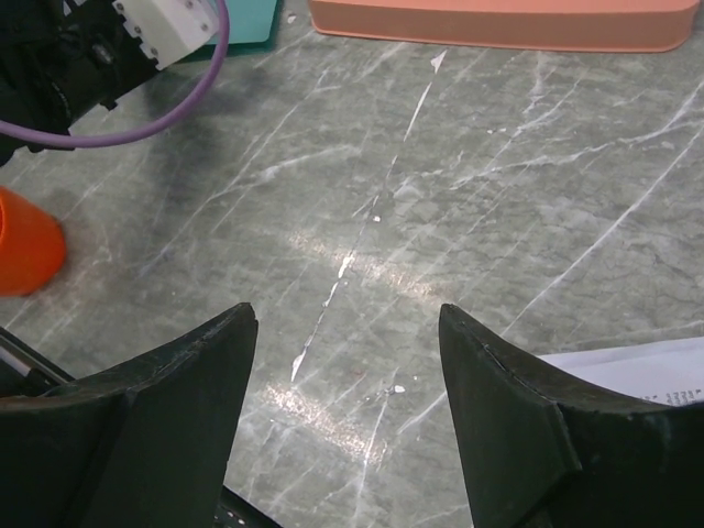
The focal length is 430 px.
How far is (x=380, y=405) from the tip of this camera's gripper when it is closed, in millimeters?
207

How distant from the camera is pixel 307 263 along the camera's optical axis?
0.38m

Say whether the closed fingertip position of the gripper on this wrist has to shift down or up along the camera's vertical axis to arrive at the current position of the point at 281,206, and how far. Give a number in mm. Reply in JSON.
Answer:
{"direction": "up", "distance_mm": 70}

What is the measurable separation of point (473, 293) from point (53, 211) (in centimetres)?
47.1

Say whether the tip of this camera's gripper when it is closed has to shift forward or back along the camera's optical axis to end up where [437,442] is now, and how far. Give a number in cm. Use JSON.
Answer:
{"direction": "forward", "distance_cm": 16.6}

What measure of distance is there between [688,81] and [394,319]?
29.5cm

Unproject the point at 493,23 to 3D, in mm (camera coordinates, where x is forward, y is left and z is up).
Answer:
(366, -113, 203)

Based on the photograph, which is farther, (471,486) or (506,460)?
(471,486)

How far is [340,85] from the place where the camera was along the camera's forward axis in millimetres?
422

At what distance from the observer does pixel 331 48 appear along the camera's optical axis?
1.436ft

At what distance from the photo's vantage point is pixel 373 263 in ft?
1.20

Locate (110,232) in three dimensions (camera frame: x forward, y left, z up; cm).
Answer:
(45.5, 26.5, 3.1)

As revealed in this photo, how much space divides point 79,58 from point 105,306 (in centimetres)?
22.9

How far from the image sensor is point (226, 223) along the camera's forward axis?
417mm

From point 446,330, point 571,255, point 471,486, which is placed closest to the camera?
point 471,486

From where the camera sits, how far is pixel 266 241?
1.310 ft

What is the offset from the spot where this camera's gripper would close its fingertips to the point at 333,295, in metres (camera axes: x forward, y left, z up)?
(0.218, 0.017, -0.010)

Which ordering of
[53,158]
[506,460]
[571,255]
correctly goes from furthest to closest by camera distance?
[53,158] > [571,255] > [506,460]

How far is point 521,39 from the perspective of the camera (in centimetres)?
37.1

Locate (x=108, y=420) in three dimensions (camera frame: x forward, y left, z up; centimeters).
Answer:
(6.4, 3.8, -2.4)

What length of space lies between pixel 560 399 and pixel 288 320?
318 mm

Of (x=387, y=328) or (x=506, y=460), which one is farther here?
(x=387, y=328)

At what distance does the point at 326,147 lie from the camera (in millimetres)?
408

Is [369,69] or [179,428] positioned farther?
[369,69]

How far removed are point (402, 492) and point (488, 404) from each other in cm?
26.2

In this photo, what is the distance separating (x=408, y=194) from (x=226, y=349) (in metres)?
0.28

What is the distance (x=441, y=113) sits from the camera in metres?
0.38
